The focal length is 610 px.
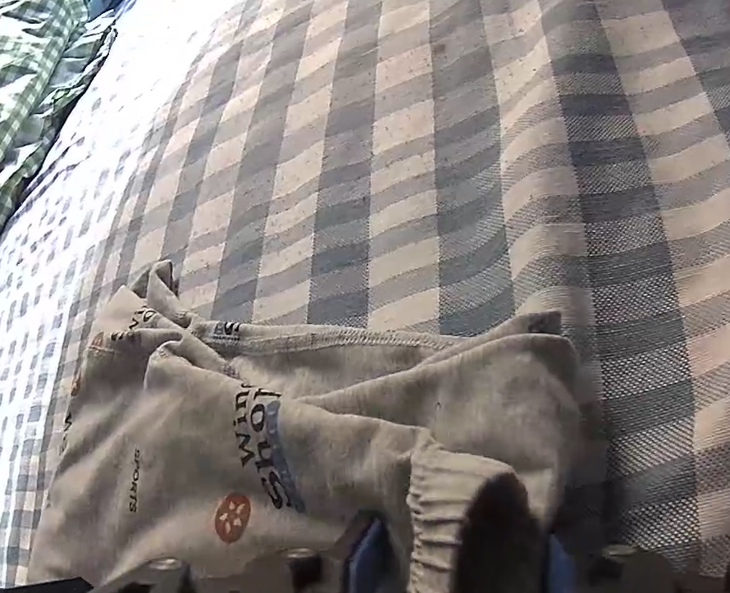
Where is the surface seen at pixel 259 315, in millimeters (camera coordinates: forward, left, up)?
(273, 48, -8)

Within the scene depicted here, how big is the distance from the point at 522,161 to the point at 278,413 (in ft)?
0.415

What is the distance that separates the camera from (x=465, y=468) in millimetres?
129

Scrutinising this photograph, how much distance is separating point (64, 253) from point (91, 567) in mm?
320

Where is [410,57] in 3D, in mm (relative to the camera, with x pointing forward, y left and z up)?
(311, -21, 129)

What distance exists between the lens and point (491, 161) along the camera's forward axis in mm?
239

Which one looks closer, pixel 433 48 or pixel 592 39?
pixel 592 39

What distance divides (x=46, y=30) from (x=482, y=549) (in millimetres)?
839

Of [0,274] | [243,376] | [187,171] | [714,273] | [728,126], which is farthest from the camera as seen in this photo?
[0,274]

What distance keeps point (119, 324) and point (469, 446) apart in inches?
7.94

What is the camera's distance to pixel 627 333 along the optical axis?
173 mm

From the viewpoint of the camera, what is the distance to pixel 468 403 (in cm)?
15.0

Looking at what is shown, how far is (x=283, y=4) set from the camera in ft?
1.498

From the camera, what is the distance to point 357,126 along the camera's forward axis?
0.303 m

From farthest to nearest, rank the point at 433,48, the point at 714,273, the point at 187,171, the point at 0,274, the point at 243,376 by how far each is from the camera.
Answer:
the point at 0,274
the point at 187,171
the point at 433,48
the point at 243,376
the point at 714,273

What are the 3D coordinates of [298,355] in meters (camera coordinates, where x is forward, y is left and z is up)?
(0.223, 0.025, -0.021)

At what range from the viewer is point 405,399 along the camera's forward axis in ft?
0.531

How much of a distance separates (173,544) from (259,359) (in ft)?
0.253

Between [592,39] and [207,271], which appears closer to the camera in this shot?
[592,39]

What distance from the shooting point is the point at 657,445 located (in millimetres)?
151

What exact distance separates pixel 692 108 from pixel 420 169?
0.117 metres

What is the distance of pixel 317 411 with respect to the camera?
0.169 meters

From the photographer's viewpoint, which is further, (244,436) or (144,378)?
(144,378)
